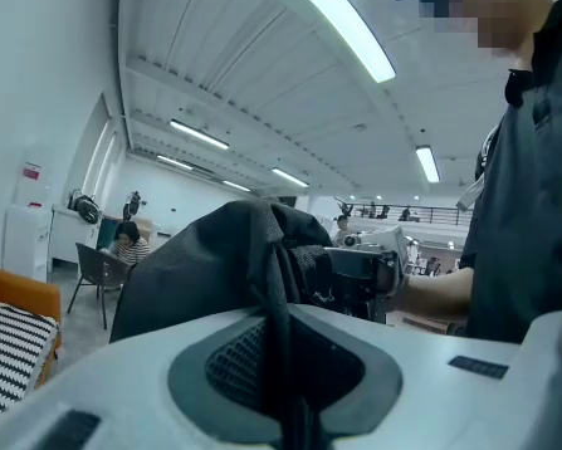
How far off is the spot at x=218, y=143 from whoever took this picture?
125.5 inches
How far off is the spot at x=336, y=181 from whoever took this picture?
173.6 inches
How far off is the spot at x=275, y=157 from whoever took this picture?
164.7 inches
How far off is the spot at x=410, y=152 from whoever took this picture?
91.4 inches
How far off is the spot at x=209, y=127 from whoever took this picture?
130.2 inches
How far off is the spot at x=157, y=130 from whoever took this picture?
131.5 inches
